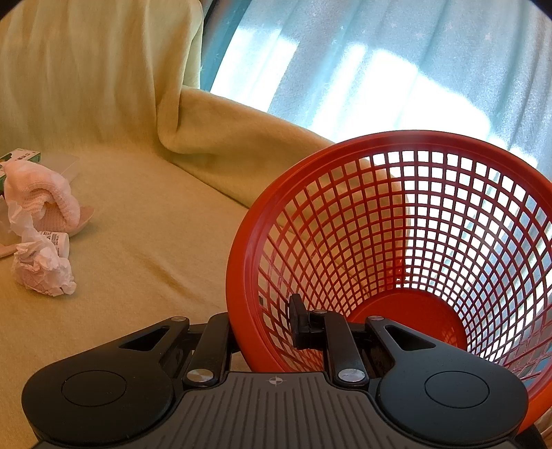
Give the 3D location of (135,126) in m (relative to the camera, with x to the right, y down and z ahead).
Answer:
(-0.273, -0.217, 0.413)

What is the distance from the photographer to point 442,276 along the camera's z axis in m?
0.191

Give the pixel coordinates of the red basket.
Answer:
[238, 262]

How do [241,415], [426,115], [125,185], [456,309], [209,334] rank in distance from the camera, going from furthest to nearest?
[426,115]
[125,185]
[456,309]
[209,334]
[241,415]

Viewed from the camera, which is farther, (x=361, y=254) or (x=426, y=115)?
(x=426, y=115)

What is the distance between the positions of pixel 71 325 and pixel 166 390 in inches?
6.79

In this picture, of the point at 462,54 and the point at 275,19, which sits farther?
the point at 275,19

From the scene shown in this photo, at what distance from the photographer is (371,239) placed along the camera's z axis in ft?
0.619

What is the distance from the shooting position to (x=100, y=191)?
12.44 inches

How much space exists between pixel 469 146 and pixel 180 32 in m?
0.565

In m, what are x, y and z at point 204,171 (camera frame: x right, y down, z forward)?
(-0.147, -0.137, 0.502)

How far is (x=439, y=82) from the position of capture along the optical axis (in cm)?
44.2

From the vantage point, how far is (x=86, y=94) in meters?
0.308

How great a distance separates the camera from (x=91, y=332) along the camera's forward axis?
0.507ft

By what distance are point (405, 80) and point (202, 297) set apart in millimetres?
617

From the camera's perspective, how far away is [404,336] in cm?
7.4

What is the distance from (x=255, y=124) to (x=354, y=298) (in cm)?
36.9

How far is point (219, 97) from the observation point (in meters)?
0.436
